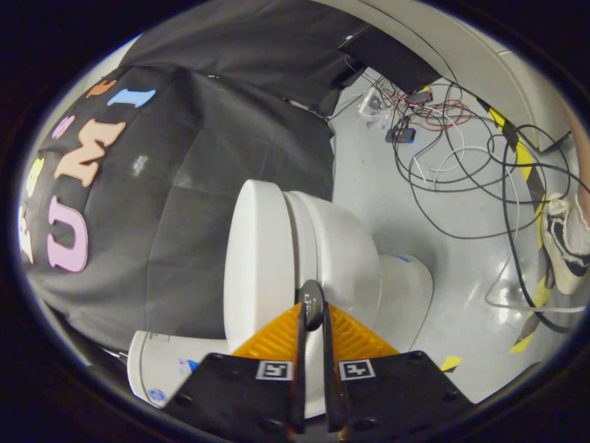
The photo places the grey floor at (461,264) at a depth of 290 millimeters.
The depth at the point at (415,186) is 443 millimeters.
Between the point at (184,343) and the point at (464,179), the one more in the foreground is the point at (464,179).
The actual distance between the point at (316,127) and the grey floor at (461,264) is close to 987 millimeters.
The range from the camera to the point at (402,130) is 483 millimeters.
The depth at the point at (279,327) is 107 millimeters.
